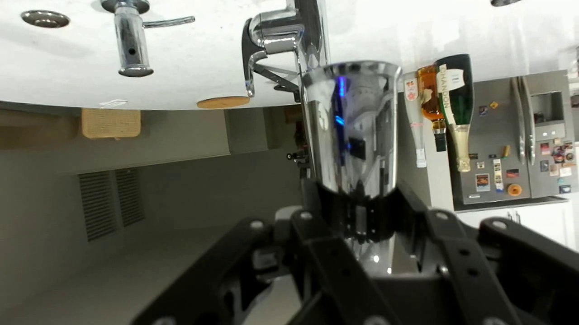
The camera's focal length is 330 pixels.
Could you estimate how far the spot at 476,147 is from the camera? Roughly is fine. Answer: Its depth is about 150 in.
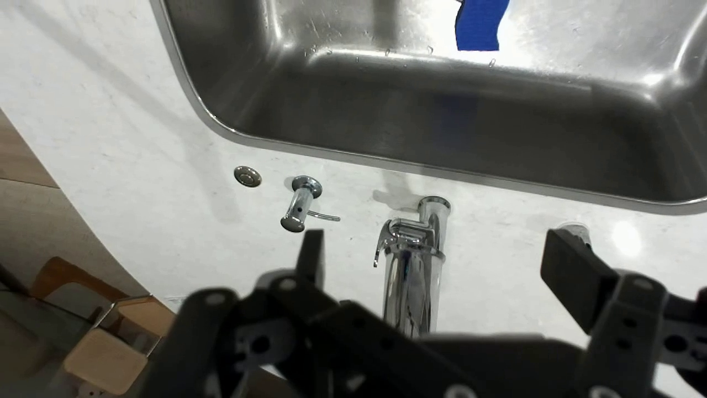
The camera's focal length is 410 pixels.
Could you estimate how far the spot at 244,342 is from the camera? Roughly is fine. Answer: Its depth is about 4 in.
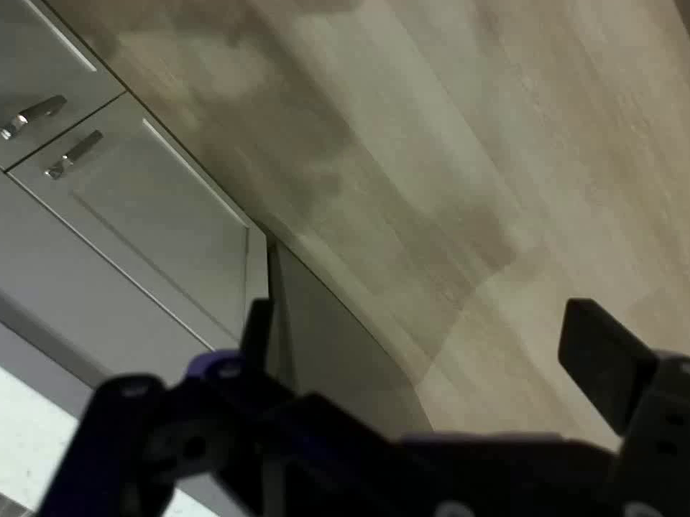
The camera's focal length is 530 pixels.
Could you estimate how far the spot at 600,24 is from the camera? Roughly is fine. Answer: Its depth is about 51 in.
